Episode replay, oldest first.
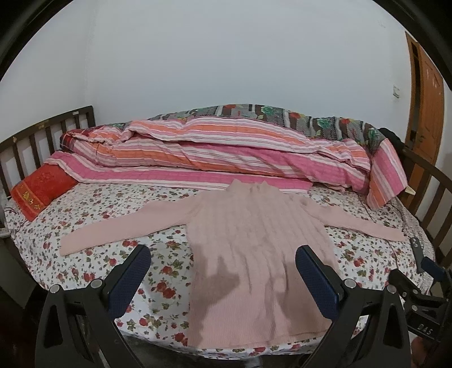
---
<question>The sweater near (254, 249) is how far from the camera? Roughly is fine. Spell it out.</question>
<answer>thirty-seven centimetres</answer>
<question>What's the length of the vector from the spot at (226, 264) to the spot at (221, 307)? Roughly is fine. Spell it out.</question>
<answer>nine centimetres</answer>
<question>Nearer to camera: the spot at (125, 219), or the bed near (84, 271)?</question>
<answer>the bed near (84, 271)</answer>
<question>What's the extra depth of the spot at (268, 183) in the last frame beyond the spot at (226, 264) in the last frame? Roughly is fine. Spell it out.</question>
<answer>thirty centimetres</answer>
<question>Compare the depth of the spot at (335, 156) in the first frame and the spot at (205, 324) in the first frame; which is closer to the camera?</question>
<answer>the spot at (205, 324) in the first frame</answer>
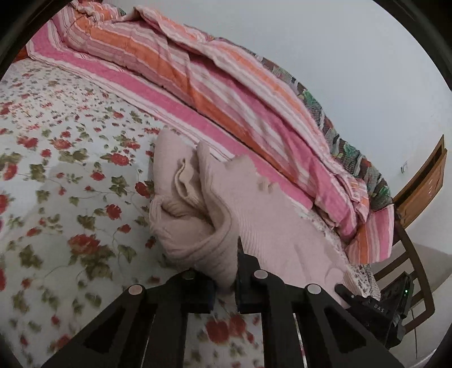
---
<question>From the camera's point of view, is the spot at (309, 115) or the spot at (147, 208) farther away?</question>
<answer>the spot at (309, 115)</answer>
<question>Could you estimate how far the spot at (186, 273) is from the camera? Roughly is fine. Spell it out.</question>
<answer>nine centimetres</answer>
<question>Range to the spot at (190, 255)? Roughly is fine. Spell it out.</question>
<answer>eight centimetres</answer>
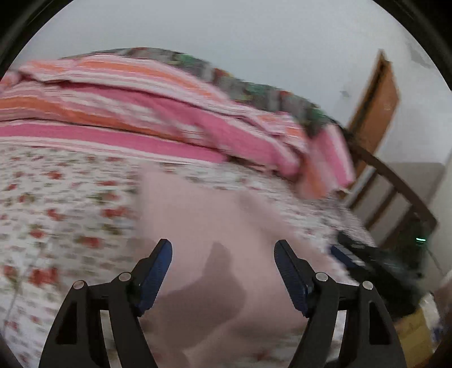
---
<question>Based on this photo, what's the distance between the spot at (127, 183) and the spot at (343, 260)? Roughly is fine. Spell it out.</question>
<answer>thirty-nine centimetres</answer>
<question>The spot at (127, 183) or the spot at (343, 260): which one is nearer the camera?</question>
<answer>the spot at (343, 260)</answer>
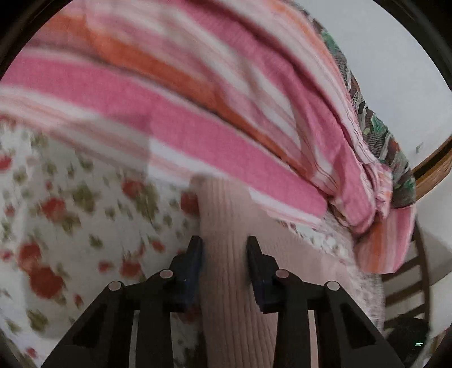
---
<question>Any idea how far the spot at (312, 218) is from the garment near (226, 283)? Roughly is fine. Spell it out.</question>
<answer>twenty-five centimetres</answer>
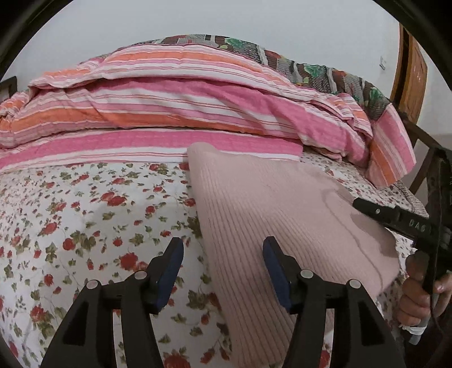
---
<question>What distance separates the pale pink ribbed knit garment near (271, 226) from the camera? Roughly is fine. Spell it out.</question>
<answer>fourteen centimetres</answer>
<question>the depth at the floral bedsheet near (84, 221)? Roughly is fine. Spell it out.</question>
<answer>sixteen centimetres</answer>
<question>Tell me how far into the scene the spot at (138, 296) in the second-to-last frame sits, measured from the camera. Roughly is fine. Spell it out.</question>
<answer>seven centimetres</answer>
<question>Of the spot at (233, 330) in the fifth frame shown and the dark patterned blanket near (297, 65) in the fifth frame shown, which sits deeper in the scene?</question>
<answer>the dark patterned blanket near (297, 65) in the fifth frame shown</answer>
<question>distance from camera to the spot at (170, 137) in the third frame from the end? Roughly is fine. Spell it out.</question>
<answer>forty-four centimetres</answer>
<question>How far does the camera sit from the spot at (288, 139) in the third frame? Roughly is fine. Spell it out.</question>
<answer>fifty-five centimetres</answer>
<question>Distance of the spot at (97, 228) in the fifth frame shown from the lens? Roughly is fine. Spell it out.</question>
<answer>fifteen centimetres</answer>
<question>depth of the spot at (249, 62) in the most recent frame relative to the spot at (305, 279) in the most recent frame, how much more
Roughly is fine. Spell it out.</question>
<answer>twenty-seven centimetres</answer>
